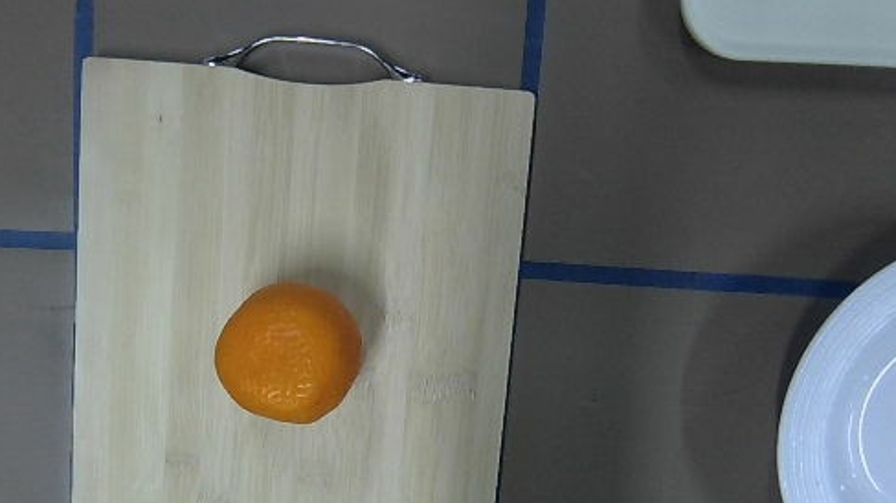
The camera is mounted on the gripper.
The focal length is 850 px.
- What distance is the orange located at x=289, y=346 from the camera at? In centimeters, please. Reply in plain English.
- Relative to the camera, the orange located at x=289, y=346 sits at a depth of 40.3 cm.
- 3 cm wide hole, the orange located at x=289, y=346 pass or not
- No.
